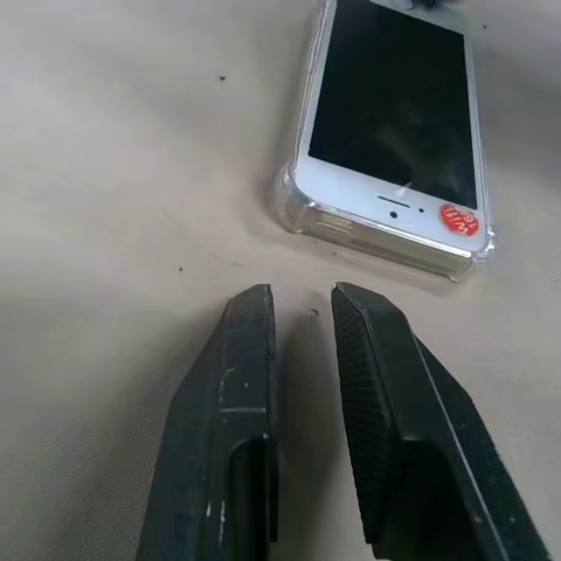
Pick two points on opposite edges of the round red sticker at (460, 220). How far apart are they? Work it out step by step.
Actual size ~ 1.1 cm
Opposite edges: (439, 213), (479, 228)
Size in the image = sqrt((479 - 439)**2 + (228 - 213)**2) = 43 px
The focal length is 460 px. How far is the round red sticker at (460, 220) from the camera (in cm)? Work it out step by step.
Distance = focal length * actual size / size in the image = 460 * 1.1 / 43 = 11.8 cm
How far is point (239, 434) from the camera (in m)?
0.06
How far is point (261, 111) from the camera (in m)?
0.14
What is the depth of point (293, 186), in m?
0.11
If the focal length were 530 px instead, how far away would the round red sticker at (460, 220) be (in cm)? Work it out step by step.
Distance = focal length * actual size / size in the image = 530 * 1.1 / 43 = 13.6 cm
